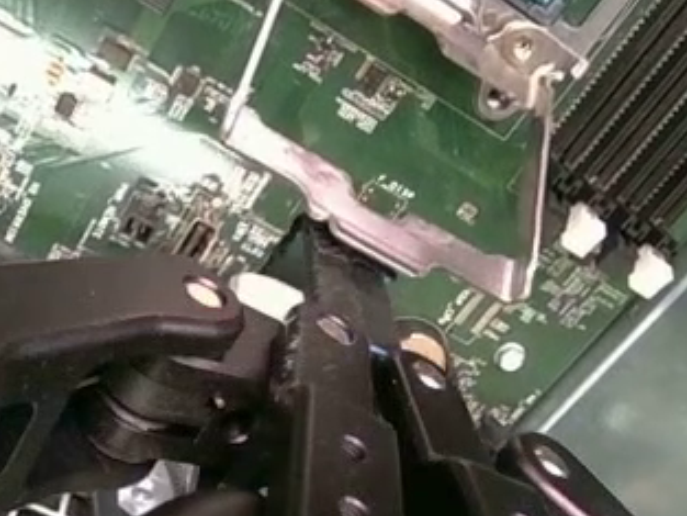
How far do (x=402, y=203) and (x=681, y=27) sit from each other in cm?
6.9

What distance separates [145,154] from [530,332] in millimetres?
107

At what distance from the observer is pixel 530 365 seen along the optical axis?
0.23 metres

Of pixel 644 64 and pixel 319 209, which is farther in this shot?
pixel 644 64

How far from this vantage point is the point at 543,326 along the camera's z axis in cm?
22.8

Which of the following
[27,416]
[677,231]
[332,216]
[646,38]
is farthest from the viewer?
[677,231]

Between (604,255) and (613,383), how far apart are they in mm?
40

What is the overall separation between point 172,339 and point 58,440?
0.02 metres

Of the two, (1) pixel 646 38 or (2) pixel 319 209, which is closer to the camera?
(2) pixel 319 209

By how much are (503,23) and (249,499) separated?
0.438ft

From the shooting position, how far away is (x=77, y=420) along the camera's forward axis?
105 millimetres

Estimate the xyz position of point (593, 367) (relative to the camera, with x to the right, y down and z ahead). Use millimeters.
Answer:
(64, 29, 230)

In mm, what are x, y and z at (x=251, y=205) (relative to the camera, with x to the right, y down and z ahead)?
(-22, -12, 206)

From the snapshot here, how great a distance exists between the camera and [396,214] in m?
0.21

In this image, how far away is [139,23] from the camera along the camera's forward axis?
0.18 meters

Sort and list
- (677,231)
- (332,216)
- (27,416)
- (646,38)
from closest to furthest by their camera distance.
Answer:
1. (27,416)
2. (332,216)
3. (646,38)
4. (677,231)

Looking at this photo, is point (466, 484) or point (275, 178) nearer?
point (466, 484)

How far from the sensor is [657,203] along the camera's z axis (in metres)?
0.21

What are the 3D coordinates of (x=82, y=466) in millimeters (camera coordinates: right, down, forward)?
(-31, 25, 101)

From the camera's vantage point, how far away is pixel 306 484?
8.2 centimetres

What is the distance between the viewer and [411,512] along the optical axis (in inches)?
4.12

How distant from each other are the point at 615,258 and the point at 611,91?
0.120 ft

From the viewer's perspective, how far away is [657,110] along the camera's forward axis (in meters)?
0.20
